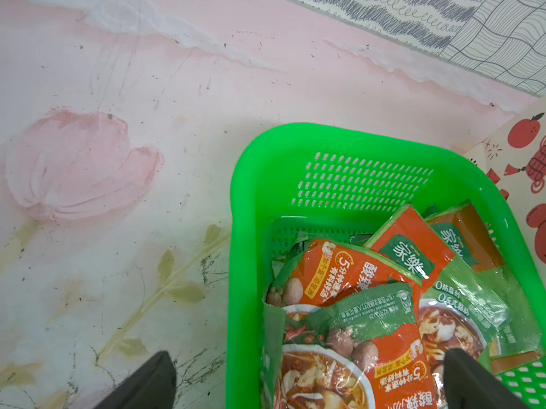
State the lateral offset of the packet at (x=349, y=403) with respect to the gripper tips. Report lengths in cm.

right 2.7

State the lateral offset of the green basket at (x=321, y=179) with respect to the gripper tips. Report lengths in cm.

right 1.1

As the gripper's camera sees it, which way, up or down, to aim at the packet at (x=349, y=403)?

down

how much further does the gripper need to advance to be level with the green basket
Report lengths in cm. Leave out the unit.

18.2

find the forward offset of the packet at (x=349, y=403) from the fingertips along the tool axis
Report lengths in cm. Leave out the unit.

4.9

